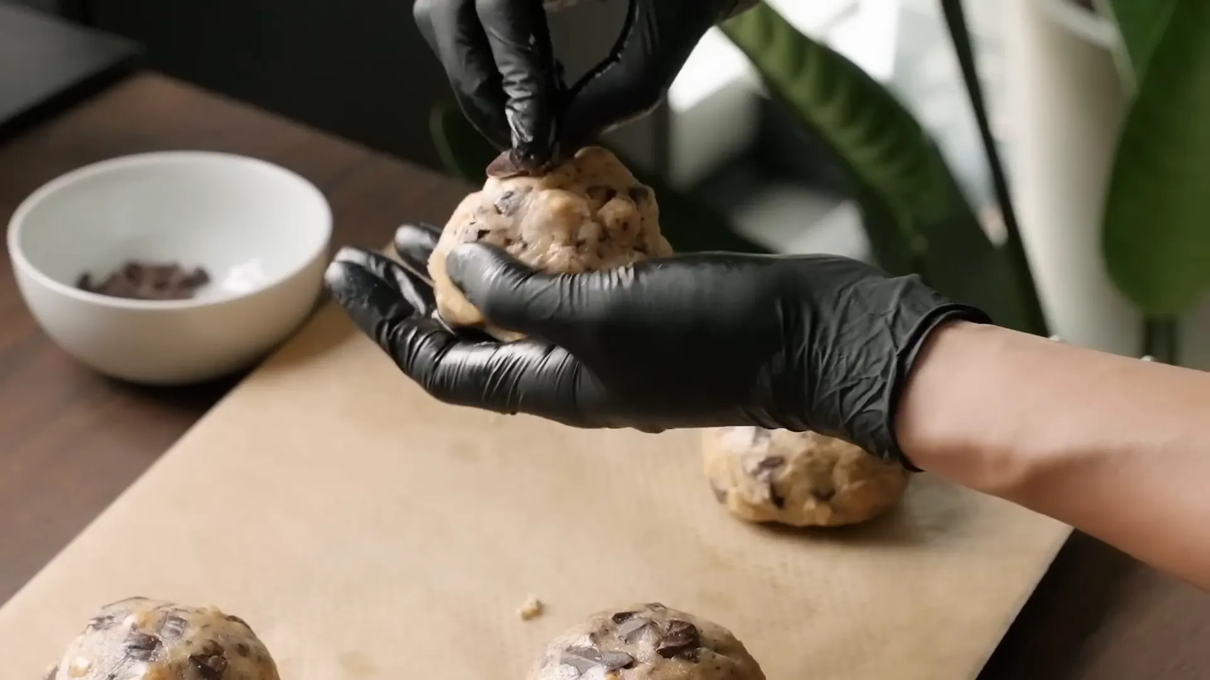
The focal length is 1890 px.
1. Find the depth of the black nitrile glove at <656, 337>.
Options: 58.6 cm | 95.1 cm
58.6 cm
2. So which is further, the surface at <186, 35> or the cookie dough ball at <552, 226>?
Options: the surface at <186, 35> | the cookie dough ball at <552, 226>
the surface at <186, 35>
3. From where this photo was taken, how far away is the white ceramic bowl at <188, 232>?
Options: 48.1 cm | 86.0 cm | 153.7 cm
86.0 cm
4. the surface at <612, 187> or the surface at <1063, 233> nearer to camera
Options: the surface at <1063, 233> | the surface at <612, 187>
the surface at <612, 187>
